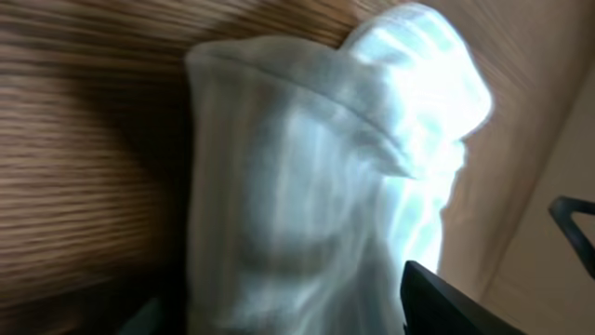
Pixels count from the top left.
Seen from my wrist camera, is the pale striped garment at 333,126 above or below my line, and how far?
up: 1.7 inches
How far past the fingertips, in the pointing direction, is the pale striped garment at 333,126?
about 0.8 inches
